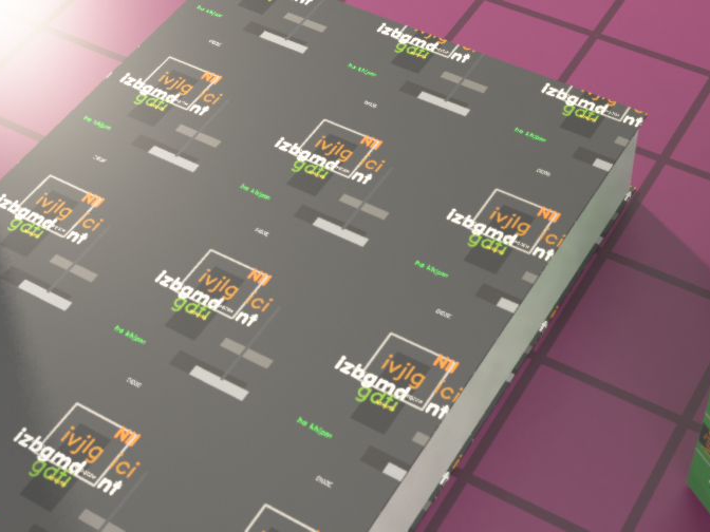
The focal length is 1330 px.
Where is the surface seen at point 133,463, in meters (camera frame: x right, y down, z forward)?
(-0.058, 0.052, 0.352)

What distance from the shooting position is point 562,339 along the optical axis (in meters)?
0.41

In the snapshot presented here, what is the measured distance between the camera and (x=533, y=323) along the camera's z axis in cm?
40.5

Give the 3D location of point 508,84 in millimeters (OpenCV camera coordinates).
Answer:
(50, -59, 434)

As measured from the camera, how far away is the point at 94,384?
36.8 cm

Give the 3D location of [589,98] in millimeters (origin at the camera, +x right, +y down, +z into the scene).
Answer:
(75, -54, 428)

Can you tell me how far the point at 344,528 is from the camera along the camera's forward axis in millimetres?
336

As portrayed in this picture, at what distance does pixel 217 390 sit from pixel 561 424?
0.339 ft

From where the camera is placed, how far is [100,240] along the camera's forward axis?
1.318 ft

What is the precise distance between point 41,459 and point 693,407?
188mm

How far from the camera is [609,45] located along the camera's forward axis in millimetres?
496

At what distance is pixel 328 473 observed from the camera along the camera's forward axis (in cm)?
34.6

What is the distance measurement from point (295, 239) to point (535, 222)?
72 millimetres

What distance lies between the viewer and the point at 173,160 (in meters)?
0.42

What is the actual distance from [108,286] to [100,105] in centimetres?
7.7

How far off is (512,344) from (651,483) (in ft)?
0.18

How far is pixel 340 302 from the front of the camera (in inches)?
15.01

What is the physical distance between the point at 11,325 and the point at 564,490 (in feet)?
0.54
